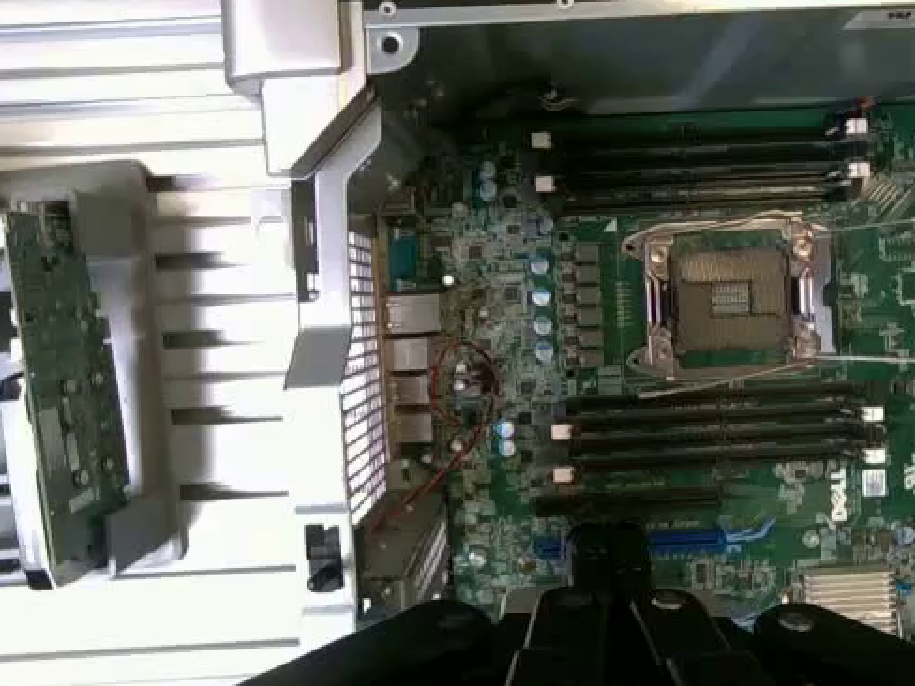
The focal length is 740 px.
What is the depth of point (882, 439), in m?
0.350
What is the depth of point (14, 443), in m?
0.295
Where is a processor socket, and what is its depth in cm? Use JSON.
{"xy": [732, 297], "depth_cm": 35.9}
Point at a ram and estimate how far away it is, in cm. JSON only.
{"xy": [64, 381], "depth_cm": 31.6}
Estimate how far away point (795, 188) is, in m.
0.356
